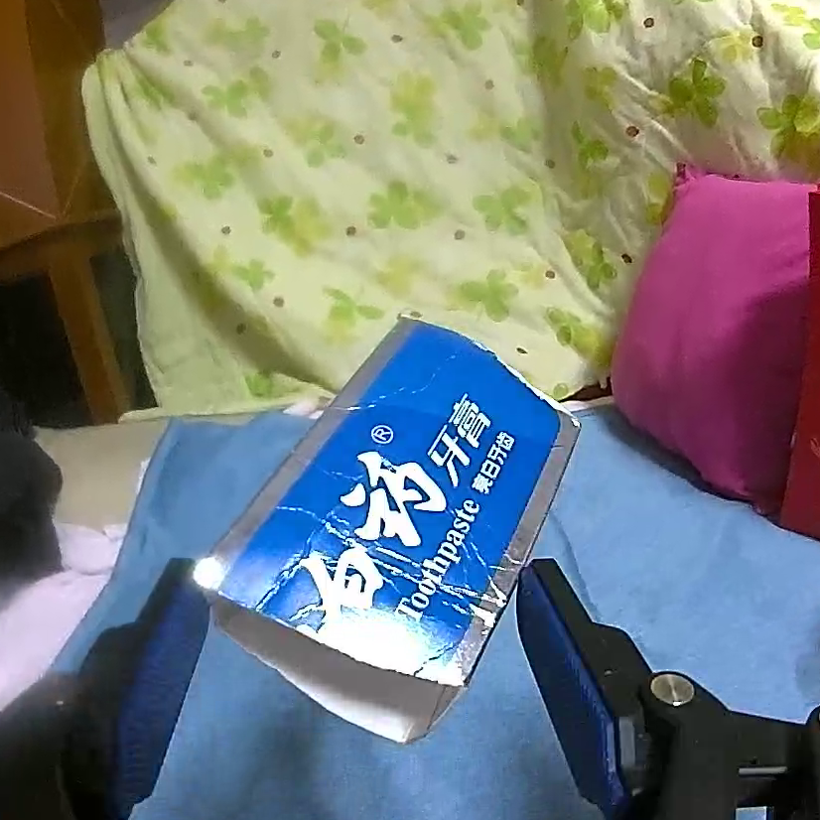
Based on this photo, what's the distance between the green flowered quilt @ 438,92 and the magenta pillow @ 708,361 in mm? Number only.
728
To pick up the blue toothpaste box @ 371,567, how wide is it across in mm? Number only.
53
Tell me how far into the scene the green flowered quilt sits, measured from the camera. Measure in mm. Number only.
1006
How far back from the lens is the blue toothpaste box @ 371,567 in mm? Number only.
111
